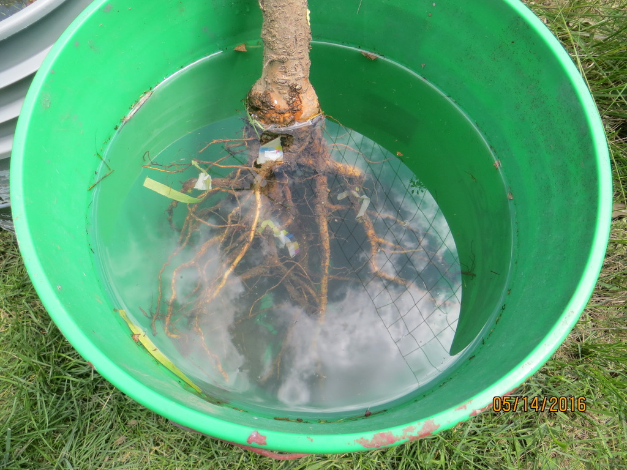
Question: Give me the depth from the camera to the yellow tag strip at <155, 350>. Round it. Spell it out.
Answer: Forty-seven centimetres.

